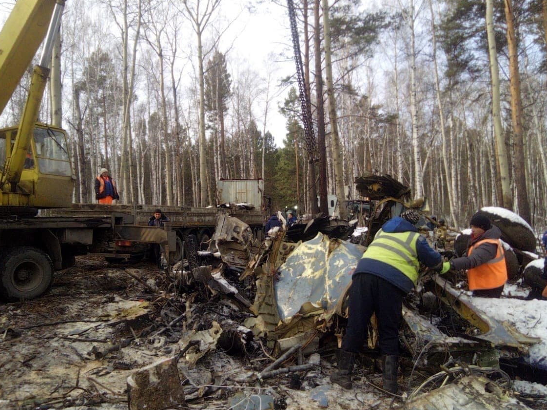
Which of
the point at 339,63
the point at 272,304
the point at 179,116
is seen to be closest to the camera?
the point at 272,304

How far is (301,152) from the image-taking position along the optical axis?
34.8m

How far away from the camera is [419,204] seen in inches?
198

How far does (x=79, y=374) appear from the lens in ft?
11.7

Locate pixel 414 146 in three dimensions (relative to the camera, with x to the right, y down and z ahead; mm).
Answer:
(5883, -2434, 16367)

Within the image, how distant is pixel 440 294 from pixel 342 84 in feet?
37.5

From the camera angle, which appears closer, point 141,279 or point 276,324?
point 276,324

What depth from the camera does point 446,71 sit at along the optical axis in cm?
1940

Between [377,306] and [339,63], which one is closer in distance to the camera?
[377,306]

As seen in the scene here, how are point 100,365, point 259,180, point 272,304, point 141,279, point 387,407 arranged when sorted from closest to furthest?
point 387,407, point 100,365, point 272,304, point 141,279, point 259,180

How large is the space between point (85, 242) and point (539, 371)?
6.58 metres

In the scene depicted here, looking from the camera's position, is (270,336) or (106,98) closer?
(270,336)

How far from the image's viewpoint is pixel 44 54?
233 inches

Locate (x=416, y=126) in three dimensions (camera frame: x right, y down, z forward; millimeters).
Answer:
(6111, -3343, 16855)

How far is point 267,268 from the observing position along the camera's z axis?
4946 mm

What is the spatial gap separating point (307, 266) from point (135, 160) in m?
30.1

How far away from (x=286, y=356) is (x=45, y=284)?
4266 millimetres

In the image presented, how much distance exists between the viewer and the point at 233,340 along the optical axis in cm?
423

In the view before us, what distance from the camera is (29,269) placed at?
590 centimetres

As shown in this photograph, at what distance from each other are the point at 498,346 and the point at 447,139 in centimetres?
3670

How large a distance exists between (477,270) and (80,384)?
432 centimetres

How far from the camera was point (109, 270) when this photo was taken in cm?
824

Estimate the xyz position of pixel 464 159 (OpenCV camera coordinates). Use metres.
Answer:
(19.96, -4.71, 41.12)
